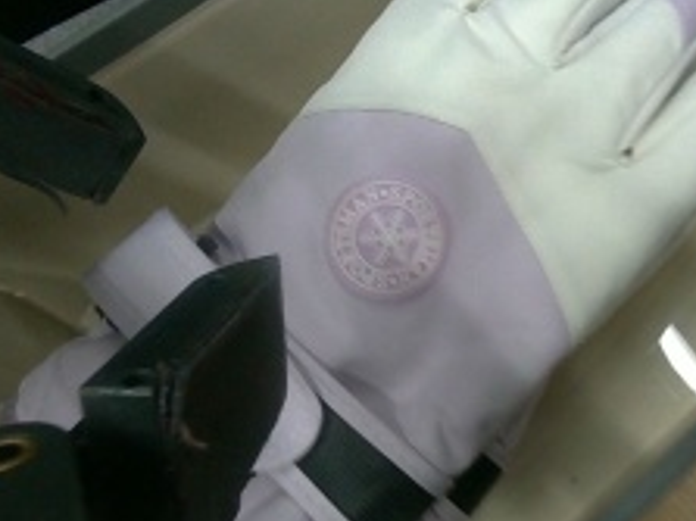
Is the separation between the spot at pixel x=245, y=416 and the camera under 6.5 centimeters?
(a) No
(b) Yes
(a) No
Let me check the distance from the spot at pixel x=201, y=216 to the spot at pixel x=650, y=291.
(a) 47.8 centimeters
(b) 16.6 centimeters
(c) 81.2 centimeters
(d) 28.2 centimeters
(b) 16.6 centimeters
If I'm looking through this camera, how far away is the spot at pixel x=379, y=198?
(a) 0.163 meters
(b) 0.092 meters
(a) 0.163 meters
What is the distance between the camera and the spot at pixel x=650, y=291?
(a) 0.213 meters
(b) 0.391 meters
(a) 0.213 meters
